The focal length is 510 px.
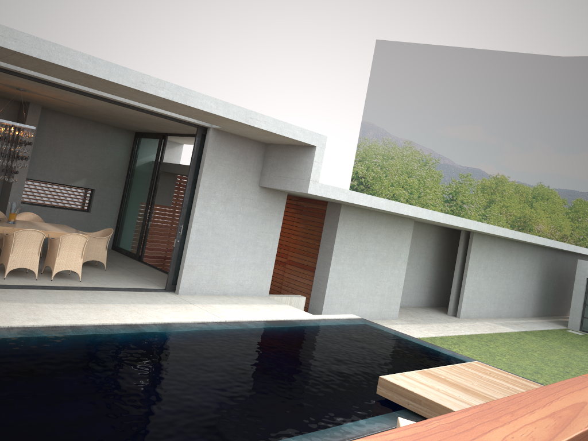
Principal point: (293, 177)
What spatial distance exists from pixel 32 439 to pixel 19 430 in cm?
18

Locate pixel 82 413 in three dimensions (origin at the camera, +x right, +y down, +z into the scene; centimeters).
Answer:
(-180, 200, 431)

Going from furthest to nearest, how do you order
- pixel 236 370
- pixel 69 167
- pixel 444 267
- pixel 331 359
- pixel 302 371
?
1. pixel 444 267
2. pixel 69 167
3. pixel 331 359
4. pixel 302 371
5. pixel 236 370

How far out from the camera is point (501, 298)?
760 inches

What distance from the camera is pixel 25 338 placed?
5.83 m

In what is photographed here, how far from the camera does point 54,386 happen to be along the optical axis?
473 centimetres

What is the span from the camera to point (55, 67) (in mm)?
6677

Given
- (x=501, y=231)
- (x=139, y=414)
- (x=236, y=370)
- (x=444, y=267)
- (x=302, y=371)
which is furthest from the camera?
(x=444, y=267)

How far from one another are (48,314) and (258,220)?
4.81m

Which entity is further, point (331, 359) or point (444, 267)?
point (444, 267)

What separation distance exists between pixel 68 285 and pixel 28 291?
82cm

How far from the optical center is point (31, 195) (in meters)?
12.4

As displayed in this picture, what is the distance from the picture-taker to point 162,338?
22.3 ft

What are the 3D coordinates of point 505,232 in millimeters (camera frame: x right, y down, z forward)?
(6508, 1676, 15649)

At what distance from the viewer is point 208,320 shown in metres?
8.15

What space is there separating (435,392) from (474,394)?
57 cm

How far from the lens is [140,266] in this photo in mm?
11916

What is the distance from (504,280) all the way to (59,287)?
53.7ft

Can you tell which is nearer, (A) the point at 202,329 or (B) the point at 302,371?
(B) the point at 302,371

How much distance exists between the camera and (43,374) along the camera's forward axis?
4.95 meters

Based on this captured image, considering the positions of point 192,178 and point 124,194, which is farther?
point 124,194

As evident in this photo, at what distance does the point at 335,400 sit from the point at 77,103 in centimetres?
755

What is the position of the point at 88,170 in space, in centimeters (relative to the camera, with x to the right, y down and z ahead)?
(-531, -18, 1310)
